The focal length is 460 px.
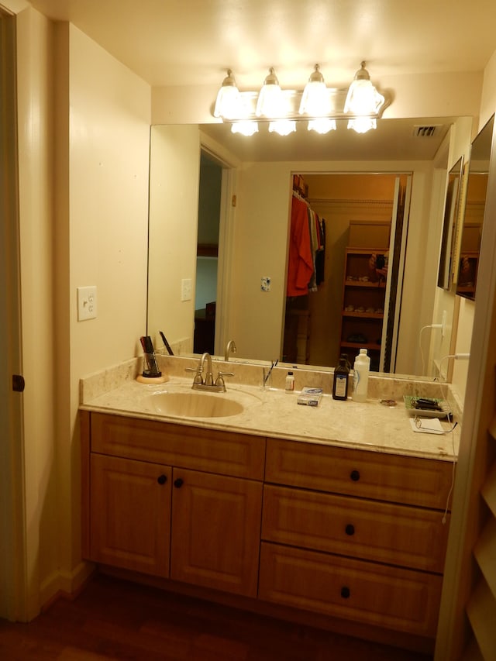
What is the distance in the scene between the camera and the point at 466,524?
1.07m

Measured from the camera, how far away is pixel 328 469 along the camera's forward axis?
61.6 inches

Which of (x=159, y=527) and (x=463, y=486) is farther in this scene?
(x=159, y=527)

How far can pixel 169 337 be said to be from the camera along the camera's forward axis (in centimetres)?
231

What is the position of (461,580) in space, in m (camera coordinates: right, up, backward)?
(0.51, -0.59, -1.08)

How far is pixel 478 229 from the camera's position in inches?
62.0

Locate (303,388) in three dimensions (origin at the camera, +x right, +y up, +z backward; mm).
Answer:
(254, -266, -2086)

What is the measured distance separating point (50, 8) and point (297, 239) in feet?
4.09

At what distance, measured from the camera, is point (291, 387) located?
2.07 m

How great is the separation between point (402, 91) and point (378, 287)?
2.62ft

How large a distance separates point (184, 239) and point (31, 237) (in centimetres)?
84

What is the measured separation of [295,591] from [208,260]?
57.9 inches

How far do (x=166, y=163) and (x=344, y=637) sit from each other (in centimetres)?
215

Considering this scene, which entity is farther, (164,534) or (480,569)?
(164,534)

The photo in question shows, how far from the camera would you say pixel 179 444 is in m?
1.71

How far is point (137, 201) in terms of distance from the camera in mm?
2104

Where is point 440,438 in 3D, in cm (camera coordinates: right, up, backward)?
(67, -38, -158)

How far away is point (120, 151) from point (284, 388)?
1.26 metres

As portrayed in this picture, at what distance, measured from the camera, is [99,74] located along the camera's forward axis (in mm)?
1744

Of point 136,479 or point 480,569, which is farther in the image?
point 136,479

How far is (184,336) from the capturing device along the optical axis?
7.55ft
